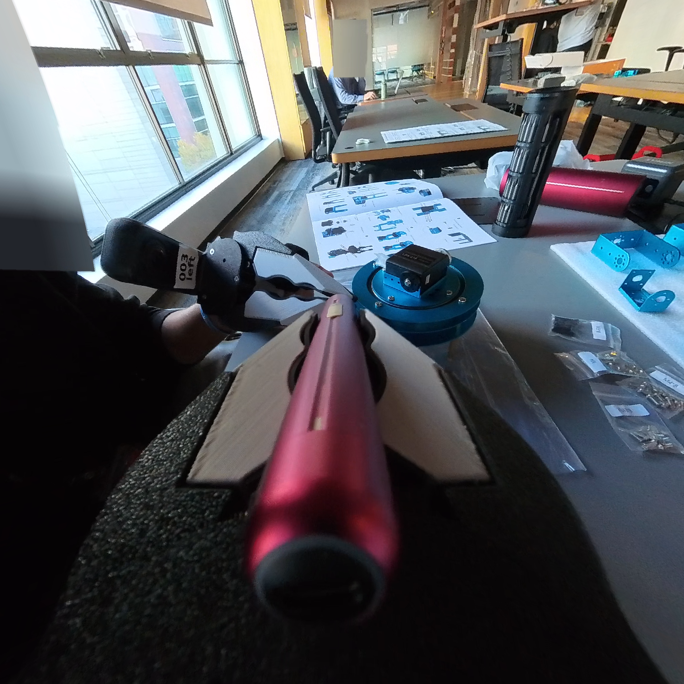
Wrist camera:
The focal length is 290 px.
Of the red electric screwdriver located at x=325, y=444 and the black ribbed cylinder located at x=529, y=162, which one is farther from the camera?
black ribbed cylinder
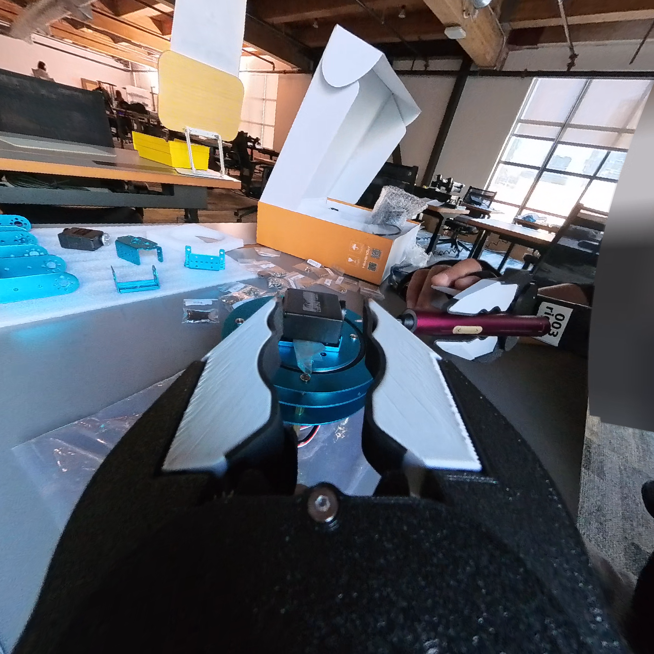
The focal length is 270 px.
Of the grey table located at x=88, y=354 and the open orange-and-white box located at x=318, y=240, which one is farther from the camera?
open orange-and-white box
